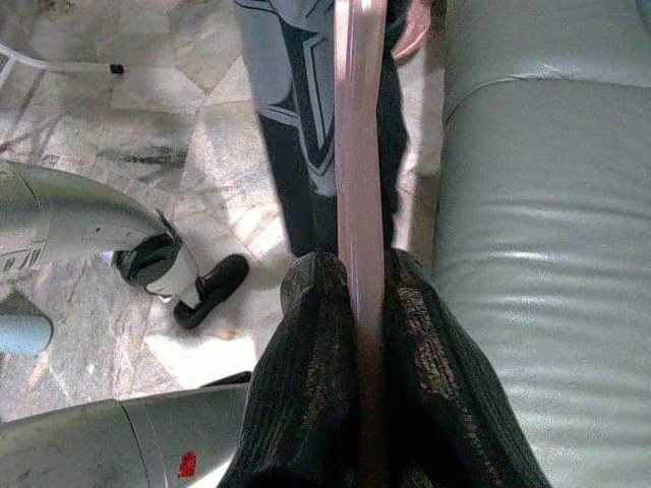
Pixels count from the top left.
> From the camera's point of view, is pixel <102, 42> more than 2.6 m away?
No
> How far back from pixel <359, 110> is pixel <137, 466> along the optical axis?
0.195 m
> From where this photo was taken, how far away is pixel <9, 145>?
1.123 m
